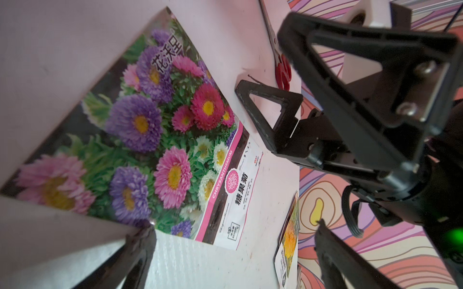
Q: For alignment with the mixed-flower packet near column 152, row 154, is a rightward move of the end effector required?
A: no
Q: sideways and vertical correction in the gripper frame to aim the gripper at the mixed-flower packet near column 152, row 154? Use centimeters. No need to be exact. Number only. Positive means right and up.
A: [-5, 4]
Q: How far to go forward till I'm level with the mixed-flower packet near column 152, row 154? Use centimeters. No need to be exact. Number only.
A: 2
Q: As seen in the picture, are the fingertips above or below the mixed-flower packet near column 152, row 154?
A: below
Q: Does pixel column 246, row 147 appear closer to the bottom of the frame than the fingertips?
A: no
